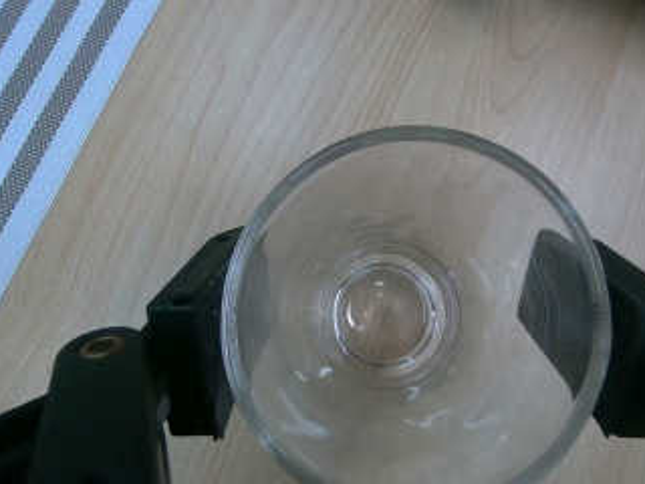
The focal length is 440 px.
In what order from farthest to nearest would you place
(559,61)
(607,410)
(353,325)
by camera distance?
(559,61) > (353,325) > (607,410)

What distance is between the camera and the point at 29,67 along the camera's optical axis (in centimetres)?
22.1

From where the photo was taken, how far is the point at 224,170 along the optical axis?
0.673ft

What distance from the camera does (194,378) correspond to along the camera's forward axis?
76mm

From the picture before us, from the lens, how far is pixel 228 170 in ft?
0.67

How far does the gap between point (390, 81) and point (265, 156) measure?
69mm

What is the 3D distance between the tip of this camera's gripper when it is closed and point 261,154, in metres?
0.12

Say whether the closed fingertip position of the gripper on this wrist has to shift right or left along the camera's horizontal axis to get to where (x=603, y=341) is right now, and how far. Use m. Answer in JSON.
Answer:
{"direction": "right", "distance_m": 0.027}

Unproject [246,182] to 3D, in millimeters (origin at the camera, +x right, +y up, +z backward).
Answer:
(-34, 27, -203)

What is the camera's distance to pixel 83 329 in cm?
19.8

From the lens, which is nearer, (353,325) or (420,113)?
(353,325)

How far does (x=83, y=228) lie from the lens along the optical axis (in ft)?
0.67

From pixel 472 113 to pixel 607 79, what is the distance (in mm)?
68

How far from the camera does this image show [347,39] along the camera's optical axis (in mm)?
212

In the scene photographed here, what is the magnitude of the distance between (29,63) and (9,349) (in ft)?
0.44

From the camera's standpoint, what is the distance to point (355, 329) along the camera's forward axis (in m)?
0.18

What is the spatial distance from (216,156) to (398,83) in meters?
0.09

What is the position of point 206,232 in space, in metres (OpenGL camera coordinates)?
(-0.051, 0.004, -0.201)

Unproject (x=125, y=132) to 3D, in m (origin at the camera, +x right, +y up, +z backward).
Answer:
(-0.091, 0.051, -0.212)

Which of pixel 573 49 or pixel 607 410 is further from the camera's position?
pixel 573 49

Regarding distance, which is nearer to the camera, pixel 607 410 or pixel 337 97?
pixel 607 410

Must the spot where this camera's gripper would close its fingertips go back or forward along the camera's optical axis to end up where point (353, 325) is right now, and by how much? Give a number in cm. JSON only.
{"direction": "forward", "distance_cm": 6.5}

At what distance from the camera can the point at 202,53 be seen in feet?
0.71

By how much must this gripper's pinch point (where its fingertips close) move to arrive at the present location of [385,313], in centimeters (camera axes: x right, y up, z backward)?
(0.7, -2.2, -6.4)

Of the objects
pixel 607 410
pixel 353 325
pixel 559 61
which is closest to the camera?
pixel 607 410

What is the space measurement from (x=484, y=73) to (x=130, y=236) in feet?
0.59

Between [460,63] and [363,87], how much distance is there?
48 mm
